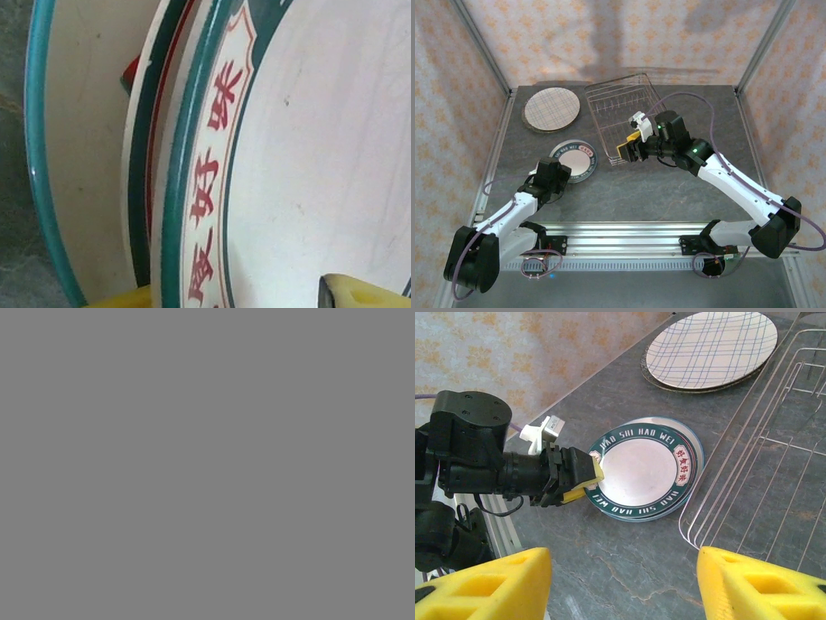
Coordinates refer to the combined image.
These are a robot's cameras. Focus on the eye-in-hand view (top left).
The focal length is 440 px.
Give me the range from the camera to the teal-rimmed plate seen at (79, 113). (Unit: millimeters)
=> I'd say 94 mm.
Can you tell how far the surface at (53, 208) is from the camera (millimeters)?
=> Its depth is about 86 mm.
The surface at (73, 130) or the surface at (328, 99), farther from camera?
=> The surface at (328, 99) is the farther one.
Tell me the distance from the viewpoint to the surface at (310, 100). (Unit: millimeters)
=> The camera is 122 mm from the surface at (310, 100).
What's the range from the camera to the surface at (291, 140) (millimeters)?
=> The camera is 121 mm from the surface at (291, 140).
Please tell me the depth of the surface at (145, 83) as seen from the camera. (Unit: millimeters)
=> Looks like 83 mm.
